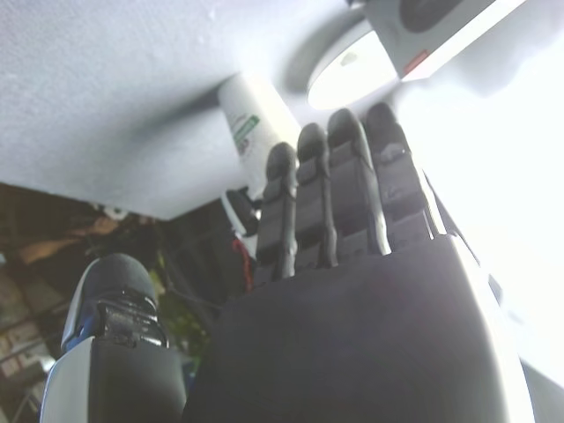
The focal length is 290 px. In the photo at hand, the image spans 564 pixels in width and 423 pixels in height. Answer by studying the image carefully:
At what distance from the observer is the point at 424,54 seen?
192 millimetres

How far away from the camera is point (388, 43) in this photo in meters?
0.207
